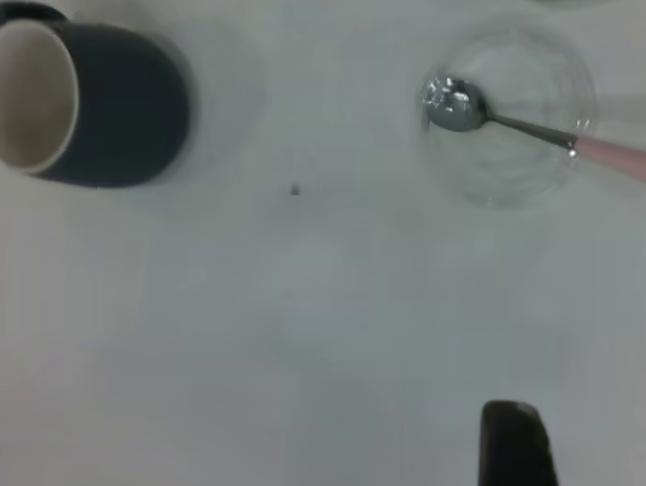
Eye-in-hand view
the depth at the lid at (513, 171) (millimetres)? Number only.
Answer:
422
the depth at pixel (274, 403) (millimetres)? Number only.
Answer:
502
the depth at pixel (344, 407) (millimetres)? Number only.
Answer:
478
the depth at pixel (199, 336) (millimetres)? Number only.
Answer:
527
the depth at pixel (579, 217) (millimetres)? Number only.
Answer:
407
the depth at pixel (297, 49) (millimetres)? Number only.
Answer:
482
